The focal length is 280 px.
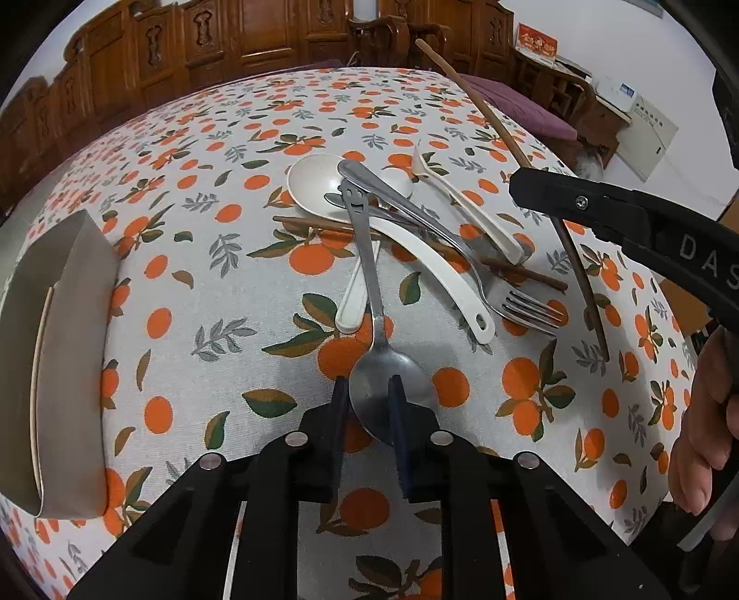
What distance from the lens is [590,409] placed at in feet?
0.433

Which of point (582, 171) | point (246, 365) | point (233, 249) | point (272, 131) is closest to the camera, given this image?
point (246, 365)

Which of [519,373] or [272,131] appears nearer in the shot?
[519,373]

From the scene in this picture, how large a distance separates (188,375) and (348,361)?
0.289ft

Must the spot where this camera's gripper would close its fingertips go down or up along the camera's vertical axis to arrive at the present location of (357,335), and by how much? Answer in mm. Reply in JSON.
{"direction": "up", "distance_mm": 24}

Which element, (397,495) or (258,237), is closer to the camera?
(397,495)

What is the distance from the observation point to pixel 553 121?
66.5 centimetres

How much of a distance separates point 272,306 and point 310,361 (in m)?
0.039

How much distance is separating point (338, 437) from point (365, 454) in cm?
4.6

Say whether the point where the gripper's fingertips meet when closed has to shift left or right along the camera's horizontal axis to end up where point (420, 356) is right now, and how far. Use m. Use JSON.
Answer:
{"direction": "right", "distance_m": 0.027}

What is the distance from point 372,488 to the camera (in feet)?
0.364

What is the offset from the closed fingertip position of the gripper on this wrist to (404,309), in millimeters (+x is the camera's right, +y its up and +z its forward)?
(20, 38, 26)

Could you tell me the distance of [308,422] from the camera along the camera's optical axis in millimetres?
90

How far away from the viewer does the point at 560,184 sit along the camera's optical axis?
0.083 m

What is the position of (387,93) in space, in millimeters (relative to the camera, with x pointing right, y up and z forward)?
(28, 335, 336)

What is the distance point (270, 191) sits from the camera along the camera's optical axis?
7.82 inches

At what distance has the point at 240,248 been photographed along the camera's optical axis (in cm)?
17.0

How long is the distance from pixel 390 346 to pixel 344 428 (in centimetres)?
6.0

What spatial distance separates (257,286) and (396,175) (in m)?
0.137

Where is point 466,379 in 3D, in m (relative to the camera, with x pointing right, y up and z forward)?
(0.051, -0.034, 0.139)

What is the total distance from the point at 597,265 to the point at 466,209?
0.462 ft

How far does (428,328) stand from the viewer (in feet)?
0.497

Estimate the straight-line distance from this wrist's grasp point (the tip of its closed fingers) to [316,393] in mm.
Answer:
25

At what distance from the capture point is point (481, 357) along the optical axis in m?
0.145

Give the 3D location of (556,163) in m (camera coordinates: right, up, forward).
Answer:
(0.257, 0.207, 0.285)

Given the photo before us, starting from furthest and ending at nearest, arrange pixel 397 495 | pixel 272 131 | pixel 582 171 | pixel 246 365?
pixel 582 171
pixel 272 131
pixel 246 365
pixel 397 495

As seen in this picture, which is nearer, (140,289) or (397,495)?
(397,495)
